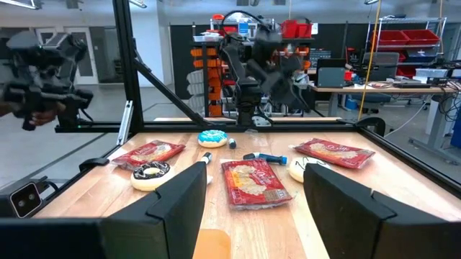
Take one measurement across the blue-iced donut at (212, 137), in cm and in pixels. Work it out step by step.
True size ~ 7.9 cm
Opposite edges: (198, 138), (227, 138)
Size in the image = 227 - 198 = 29 px
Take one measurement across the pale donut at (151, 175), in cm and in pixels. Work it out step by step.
True size ~ 7.6 cm
Opposite edges: (133, 185), (170, 166)
Size in the image = sqrt((170 - 133)**2 + (185 - 166)**2) = 42 px
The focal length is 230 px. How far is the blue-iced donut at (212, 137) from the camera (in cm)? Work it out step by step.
Depth = focal length * true size / size in the image = 230 * 7.9 / 29 = 62.7 cm
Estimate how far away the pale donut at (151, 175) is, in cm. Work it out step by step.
Depth = focal length * true size / size in the image = 230 * 7.6 / 42 = 41.6 cm
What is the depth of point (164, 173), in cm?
44.7
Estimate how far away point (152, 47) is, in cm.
494.8
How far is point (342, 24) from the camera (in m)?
4.45
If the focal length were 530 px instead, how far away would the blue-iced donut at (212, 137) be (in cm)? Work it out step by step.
Depth = focal length * true size / size in the image = 530 * 7.9 / 29 = 144.4 cm
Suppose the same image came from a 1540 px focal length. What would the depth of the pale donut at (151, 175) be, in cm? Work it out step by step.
Depth = focal length * true size / size in the image = 1540 * 7.6 / 42 = 278.7 cm
